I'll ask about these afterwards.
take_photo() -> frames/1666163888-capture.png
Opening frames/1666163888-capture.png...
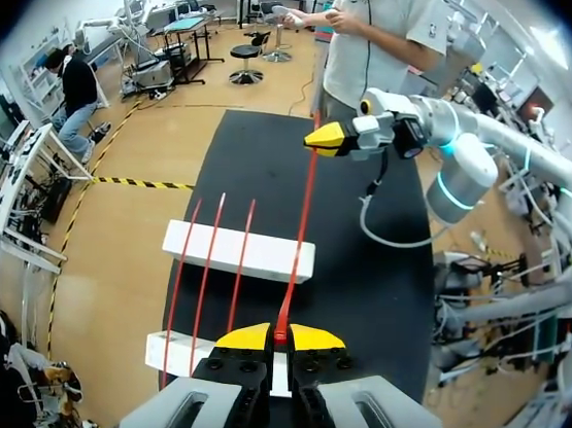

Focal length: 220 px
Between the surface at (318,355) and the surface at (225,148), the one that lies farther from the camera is the surface at (225,148).
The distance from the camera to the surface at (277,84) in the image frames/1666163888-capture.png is 204.3 centimetres.
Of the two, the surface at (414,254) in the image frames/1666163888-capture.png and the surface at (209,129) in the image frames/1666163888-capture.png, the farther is the surface at (209,129) in the image frames/1666163888-capture.png.
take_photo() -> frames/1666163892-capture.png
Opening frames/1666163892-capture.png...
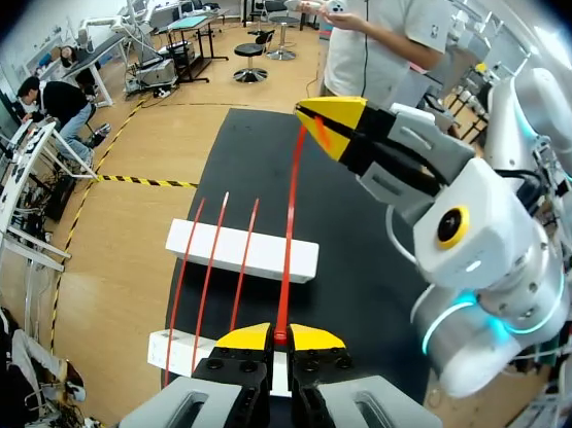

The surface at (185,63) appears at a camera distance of 189.5 centimetres.
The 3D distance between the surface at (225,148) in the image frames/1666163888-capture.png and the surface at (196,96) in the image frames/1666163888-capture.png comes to 177.2 centimetres.
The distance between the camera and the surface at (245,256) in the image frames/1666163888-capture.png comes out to 36.6 centimetres.
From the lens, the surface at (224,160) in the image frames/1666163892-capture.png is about 58.0 centimetres away.
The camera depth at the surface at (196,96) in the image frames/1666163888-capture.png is 185.3 centimetres.
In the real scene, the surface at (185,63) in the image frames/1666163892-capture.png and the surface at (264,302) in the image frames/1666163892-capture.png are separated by 267.3 centimetres, point to point.
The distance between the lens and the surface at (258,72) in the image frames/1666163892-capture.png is 200.4 centimetres.
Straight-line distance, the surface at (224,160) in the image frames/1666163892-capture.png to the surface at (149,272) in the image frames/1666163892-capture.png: 100.2 centimetres.
